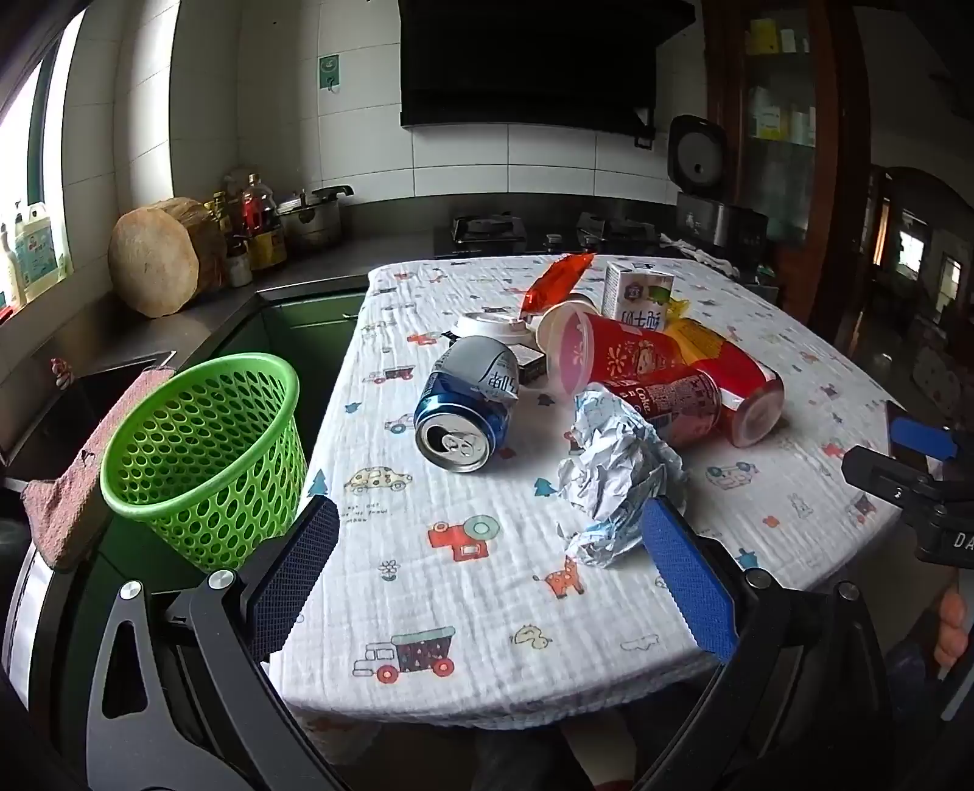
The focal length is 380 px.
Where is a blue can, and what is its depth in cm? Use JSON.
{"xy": [466, 405], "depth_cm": 25.2}
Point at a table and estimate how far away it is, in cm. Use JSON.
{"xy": [463, 682], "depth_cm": 14.8}
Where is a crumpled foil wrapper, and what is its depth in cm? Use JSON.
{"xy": [614, 475], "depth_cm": 18.9}
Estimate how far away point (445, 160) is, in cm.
110.2
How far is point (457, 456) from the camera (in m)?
0.267
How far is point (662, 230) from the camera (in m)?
1.120
